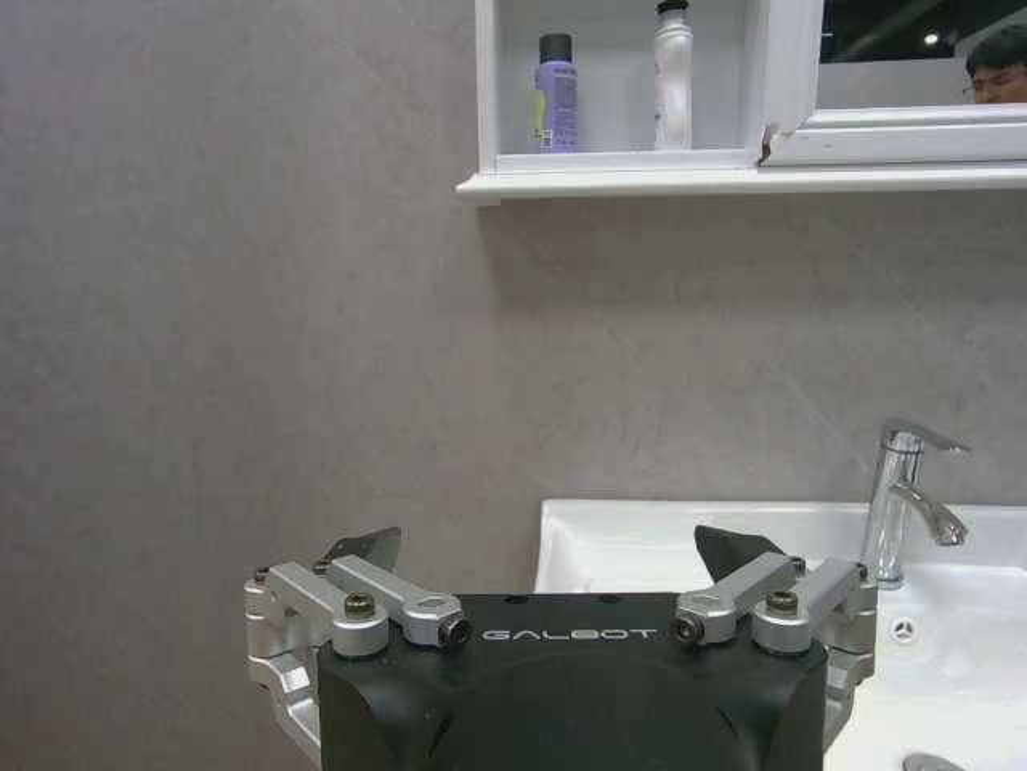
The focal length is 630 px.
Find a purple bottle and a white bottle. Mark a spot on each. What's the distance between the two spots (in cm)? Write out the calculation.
Purple bottle: pixel (557, 73), depth ~ 63.9 cm
White bottle: pixel (676, 36), depth ~ 63.0 cm
Difference across the image ~ 12.3 cm
Depth difference = 63.9 - 63.0 = 0.9 cm
Total distance = sqrt(difference across the image**2 + depth difference**2) = sqrt(12.3**2 + 0.9**2) = 12.3 cm
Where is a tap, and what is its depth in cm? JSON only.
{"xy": [901, 456], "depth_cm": 67.9}
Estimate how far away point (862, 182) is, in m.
0.598
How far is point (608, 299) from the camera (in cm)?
75.9
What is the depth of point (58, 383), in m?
0.845
